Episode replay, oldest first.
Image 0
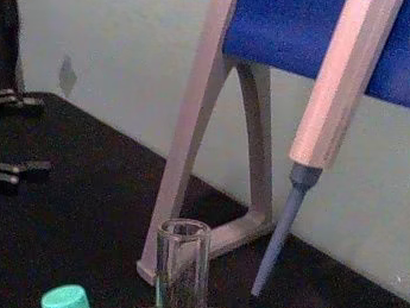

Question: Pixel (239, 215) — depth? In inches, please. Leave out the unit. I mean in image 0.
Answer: 20.8

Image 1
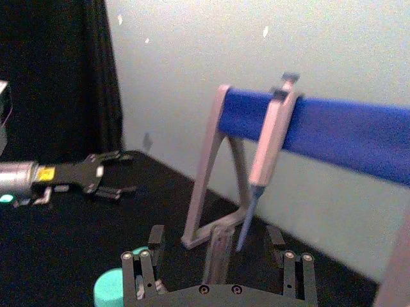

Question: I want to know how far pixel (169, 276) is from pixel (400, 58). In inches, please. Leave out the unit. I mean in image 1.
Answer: 16.7

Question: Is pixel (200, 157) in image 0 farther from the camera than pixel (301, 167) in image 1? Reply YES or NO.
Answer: YES.

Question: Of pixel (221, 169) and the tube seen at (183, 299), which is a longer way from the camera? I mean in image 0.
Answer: pixel (221, 169)

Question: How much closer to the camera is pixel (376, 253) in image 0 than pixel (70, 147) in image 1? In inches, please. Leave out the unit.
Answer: 19.6

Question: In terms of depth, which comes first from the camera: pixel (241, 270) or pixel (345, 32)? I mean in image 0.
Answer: pixel (345, 32)

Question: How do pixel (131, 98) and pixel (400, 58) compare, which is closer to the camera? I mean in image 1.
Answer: pixel (400, 58)

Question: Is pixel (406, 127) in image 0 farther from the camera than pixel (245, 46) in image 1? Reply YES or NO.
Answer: NO.

